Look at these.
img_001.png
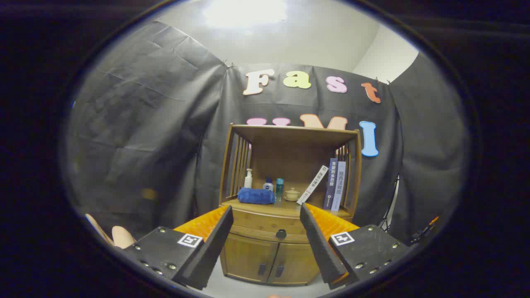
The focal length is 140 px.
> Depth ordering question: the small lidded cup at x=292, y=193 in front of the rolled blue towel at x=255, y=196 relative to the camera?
No
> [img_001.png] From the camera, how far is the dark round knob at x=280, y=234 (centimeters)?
Around 40.8 cm
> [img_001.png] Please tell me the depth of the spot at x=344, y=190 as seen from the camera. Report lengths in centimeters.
Around 52.8 cm
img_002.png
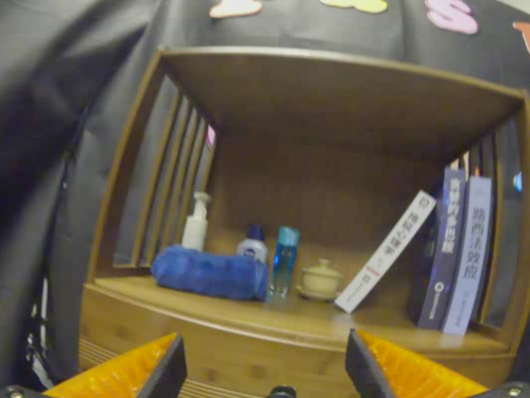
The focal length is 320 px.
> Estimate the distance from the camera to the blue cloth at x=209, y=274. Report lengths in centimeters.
Around 43.1 cm
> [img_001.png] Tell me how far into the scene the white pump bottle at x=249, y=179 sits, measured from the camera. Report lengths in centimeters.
Around 75.5 cm
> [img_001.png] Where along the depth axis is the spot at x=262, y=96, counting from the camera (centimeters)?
Around 102.5 cm
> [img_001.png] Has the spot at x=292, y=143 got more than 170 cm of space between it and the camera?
No
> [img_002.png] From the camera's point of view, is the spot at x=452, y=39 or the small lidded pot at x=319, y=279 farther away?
The spot at x=452, y=39
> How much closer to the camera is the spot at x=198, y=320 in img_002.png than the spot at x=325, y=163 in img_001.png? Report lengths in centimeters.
46.5 cm
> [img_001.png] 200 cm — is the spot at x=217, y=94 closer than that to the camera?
Yes
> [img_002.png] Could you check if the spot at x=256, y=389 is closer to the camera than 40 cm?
Yes
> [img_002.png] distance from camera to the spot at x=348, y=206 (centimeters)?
Around 67.0 cm
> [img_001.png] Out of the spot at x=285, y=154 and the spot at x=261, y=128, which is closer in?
The spot at x=261, y=128
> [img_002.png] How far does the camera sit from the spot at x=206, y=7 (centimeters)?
Around 93.8 cm
